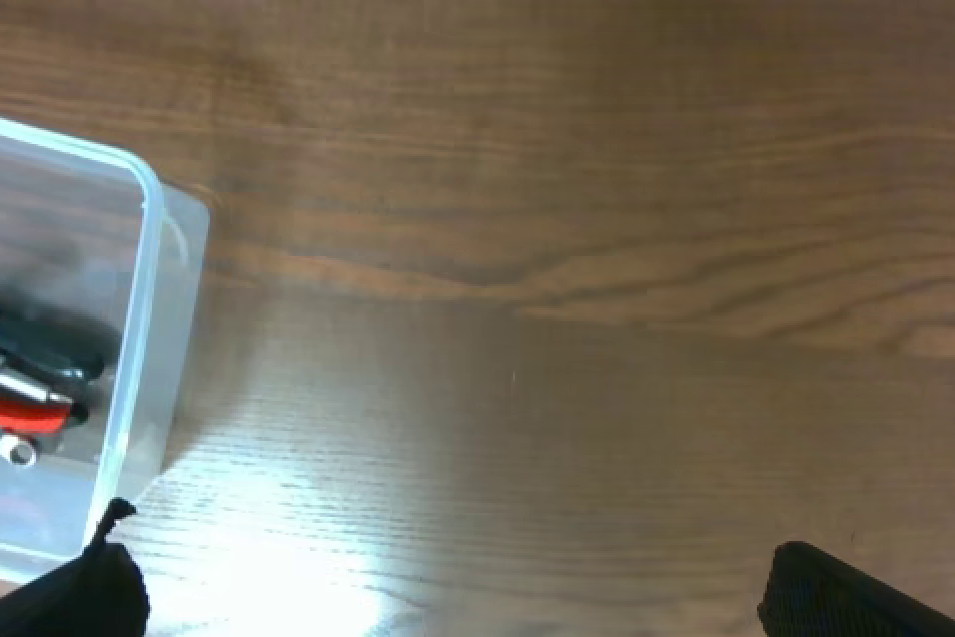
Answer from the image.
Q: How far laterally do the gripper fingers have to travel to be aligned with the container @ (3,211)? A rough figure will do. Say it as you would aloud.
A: twenty-four centimetres to the left
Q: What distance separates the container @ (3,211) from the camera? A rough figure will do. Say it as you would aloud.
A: thirty-five centimetres
